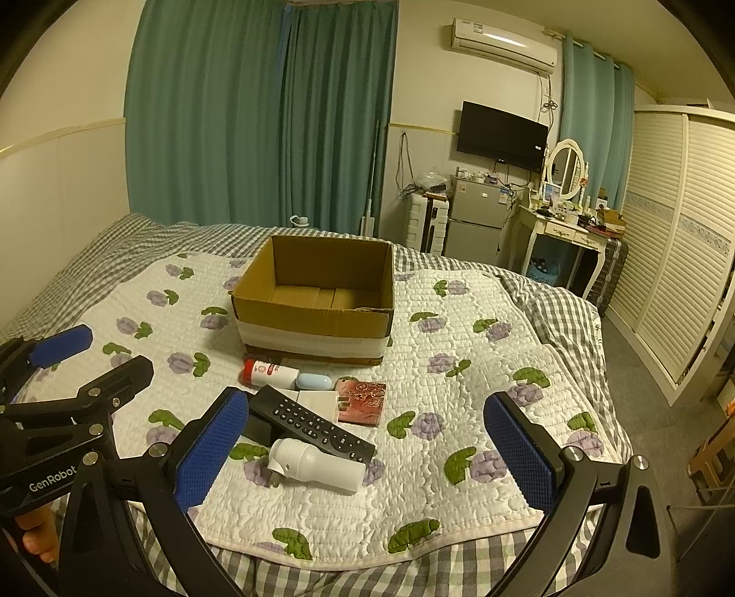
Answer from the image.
Estimate how far the floral quilt at [460, 368] lies from pixel [127, 308] in the physical scene.
Answer:
around 22.3 in
Which object has the greater depth, pixel [525, 255] or the light blue case at [313, 381]?
Answer:
pixel [525, 255]
Any idea how far pixel [207, 307] is from the black remote at [313, 425]?
Answer:
around 12.7 in
Please compute the straight-line distance between the open cardboard box at [317, 322] and the red patterned box at [363, 402].
Answer:
around 4.8 in
How much distance lies between the light blue case at [313, 381] and pixel [145, 414], point to point?
Answer:
around 9.0 in
Camera distance of the red patterned box at [363, 402]?
Answer:
around 14.1 in
Which of these is closer to the viewer: the black remote at [313, 425] or the dressing table at [565, 230]?
Answer:
the black remote
